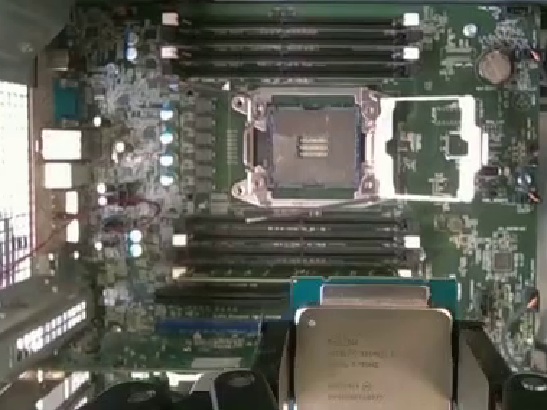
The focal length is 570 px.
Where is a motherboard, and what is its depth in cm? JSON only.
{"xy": [277, 146], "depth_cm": 36.2}
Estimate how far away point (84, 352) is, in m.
0.324
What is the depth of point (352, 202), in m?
0.363
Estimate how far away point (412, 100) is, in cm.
34.0
